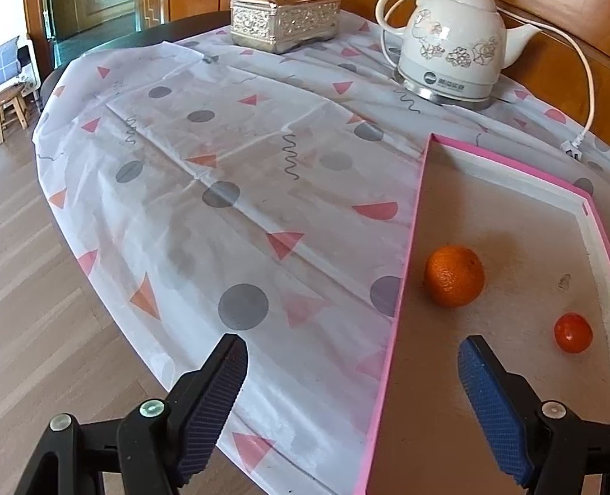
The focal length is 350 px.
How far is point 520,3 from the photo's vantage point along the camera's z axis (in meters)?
0.362

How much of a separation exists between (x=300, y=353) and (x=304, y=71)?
1.288 feet

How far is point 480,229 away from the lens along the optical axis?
0.256 meters

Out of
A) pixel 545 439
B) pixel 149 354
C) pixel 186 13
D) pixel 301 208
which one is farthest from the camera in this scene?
pixel 186 13

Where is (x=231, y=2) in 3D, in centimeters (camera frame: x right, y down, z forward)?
(-14.0, -41.2, 46.9)

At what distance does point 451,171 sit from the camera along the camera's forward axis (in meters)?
0.303

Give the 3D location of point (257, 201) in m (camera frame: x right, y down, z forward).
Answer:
(-0.037, -0.035, 0.264)

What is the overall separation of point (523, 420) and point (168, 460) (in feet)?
0.265

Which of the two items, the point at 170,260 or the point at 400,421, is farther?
the point at 170,260

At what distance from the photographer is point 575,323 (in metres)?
0.174

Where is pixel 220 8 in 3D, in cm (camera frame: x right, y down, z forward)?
(-29.1, -73.5, 86.1)

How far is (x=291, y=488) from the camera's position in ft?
0.516

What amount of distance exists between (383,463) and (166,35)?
76.5 centimetres

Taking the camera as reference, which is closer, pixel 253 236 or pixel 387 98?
pixel 253 236

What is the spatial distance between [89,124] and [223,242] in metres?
0.275

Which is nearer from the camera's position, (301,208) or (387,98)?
(301,208)

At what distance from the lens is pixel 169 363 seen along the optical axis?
20.5cm

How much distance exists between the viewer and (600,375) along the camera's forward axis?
16.9 centimetres

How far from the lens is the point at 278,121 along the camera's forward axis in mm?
347

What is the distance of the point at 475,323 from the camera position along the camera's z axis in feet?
0.656

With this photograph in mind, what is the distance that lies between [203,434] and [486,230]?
258mm

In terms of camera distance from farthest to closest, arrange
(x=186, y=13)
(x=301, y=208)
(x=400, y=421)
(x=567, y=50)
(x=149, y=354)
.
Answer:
(x=186, y=13), (x=567, y=50), (x=301, y=208), (x=149, y=354), (x=400, y=421)

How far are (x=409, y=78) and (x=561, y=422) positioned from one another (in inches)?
18.74
